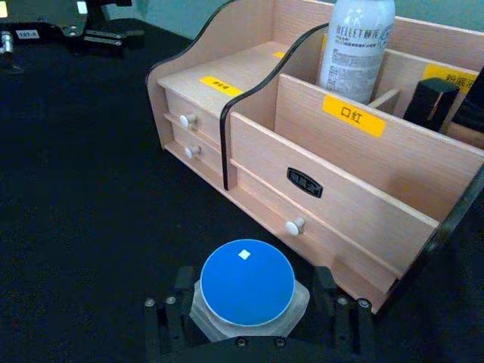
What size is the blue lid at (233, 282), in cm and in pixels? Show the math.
Real size ≈ 5.2 cm
Edge pixels: (200, 282), (294, 282)
Size in pixels = 294 − 200 = 94 px
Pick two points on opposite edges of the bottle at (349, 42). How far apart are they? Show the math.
Real size ≈ 4.2 cm
Edge pixels: (328, 36), (382, 53)
Size in pixels = √((382 − 328)² + (53 − 36)²) = 57 px
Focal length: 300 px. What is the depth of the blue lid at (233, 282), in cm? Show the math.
Distance from the camera = focal length × real size / size in pixels = 300 × 5.2 / 94 = 16.6 cm
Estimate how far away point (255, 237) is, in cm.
25.5
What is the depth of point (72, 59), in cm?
56.0
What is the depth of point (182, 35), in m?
0.666
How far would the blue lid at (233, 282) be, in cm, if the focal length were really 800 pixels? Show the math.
Distance from the camera = focal length × real size / size in pixels = 800 × 5.2 / 94 = 44.3 cm
